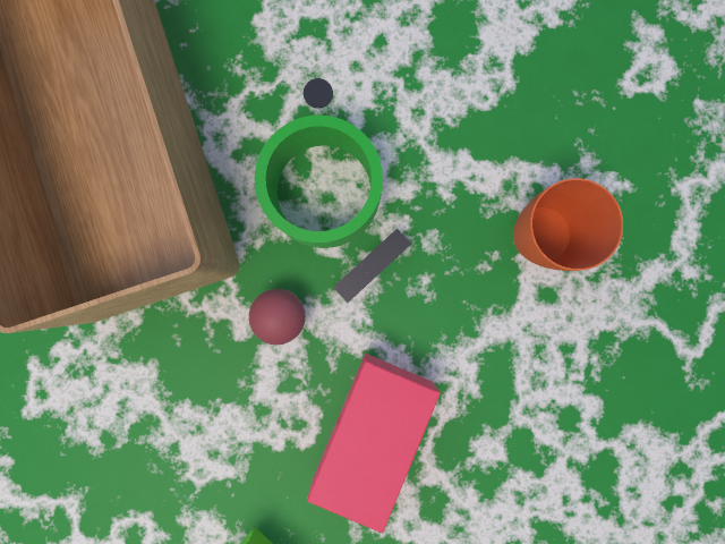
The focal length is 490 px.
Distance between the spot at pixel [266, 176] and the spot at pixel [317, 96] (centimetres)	9.2
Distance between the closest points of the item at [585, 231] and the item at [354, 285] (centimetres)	8.0
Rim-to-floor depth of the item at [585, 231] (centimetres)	6.5
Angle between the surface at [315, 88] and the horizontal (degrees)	0
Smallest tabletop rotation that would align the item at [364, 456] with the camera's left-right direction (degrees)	67
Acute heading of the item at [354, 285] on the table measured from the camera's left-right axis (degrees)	43
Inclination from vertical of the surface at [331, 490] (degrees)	90
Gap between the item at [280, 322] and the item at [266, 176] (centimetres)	3.8
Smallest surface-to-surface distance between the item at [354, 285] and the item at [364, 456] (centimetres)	4.2
